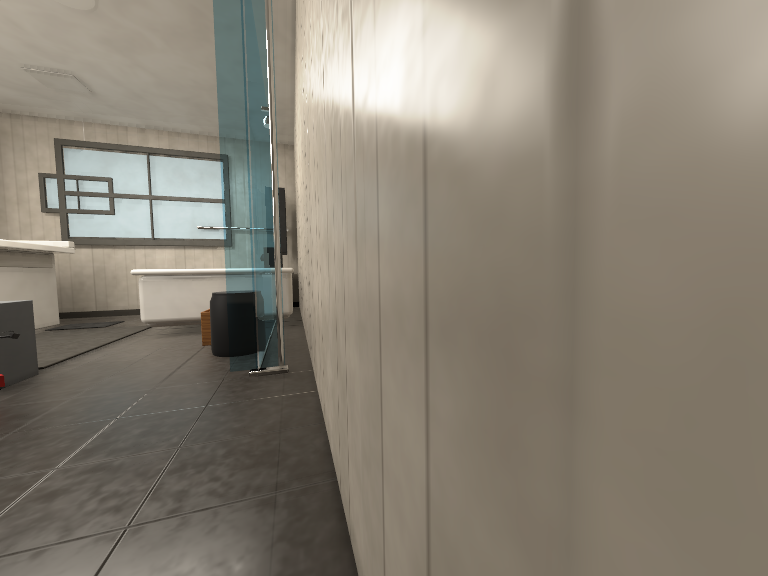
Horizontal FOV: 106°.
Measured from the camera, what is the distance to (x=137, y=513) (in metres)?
0.657

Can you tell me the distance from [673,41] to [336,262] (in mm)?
599

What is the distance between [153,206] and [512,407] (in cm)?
526.7

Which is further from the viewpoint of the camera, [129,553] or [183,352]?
[183,352]

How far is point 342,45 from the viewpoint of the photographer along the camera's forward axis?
19.50 inches

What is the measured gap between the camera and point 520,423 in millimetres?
129

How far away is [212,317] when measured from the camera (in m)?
1.912

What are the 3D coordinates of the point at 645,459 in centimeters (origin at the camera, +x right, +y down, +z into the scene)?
(7.5, 4.9, 8.3)

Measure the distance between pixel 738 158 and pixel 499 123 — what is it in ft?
0.295

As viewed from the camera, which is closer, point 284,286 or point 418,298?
point 418,298

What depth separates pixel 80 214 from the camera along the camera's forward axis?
3.815 metres

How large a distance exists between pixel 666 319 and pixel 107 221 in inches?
216.08

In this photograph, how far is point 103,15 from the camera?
227.1 cm

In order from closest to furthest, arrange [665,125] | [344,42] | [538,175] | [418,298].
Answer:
1. [665,125]
2. [538,175]
3. [418,298]
4. [344,42]

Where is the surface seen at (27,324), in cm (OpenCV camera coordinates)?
(-193.0, 19.8, 155.9)

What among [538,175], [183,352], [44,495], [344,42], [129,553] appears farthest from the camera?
[183,352]

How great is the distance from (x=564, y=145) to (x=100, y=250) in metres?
5.506

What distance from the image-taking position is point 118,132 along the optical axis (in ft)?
12.889

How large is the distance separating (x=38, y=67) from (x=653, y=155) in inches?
192.74

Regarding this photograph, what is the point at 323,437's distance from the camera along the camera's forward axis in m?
0.949

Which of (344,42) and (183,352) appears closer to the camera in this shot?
(344,42)

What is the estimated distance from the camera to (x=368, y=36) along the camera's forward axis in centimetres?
34.1

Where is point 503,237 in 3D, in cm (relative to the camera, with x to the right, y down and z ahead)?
(5.6, -2.4, 13.5)
